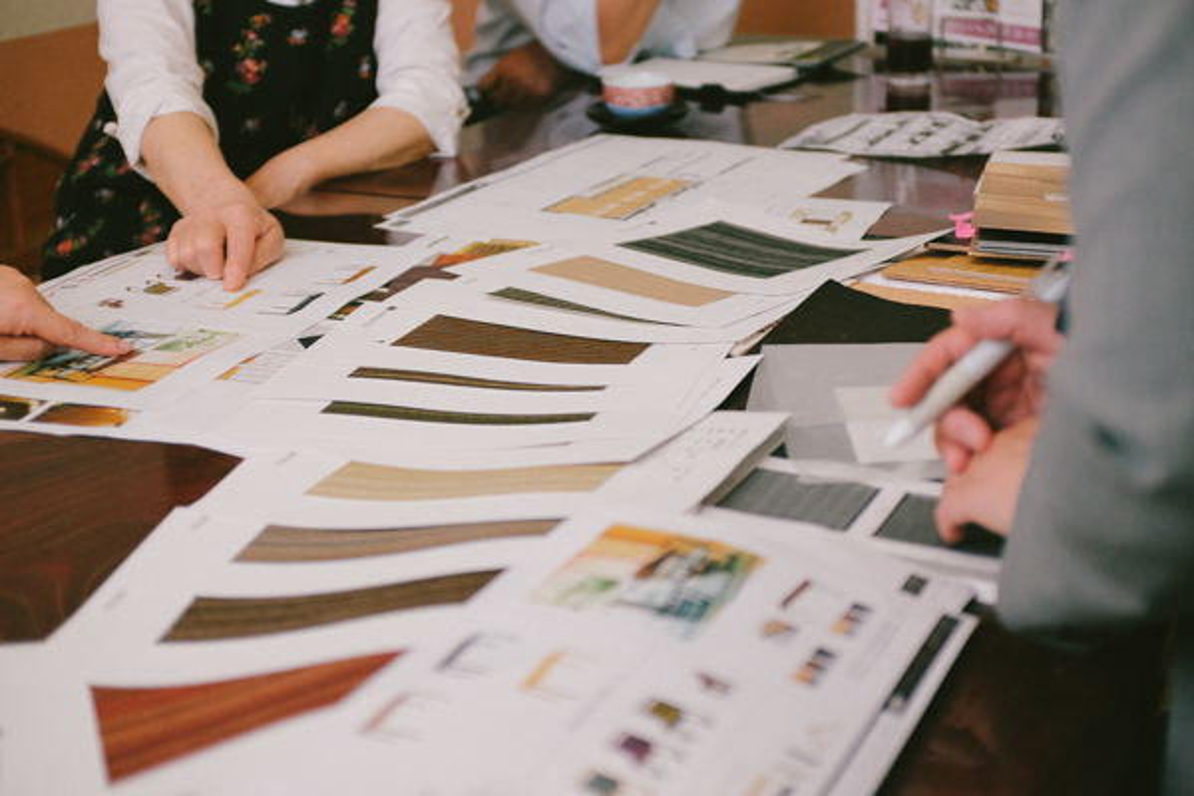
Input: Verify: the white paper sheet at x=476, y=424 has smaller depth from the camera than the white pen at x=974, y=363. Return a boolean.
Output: false
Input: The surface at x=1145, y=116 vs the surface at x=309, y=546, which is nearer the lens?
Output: the surface at x=1145, y=116
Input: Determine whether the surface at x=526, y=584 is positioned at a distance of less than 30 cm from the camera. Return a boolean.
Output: false
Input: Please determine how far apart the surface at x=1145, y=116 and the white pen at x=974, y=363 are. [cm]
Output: 16.8 cm
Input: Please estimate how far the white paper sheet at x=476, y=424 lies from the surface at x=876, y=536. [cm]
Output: 26.1 cm
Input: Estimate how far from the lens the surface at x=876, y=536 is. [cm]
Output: 78.7 cm
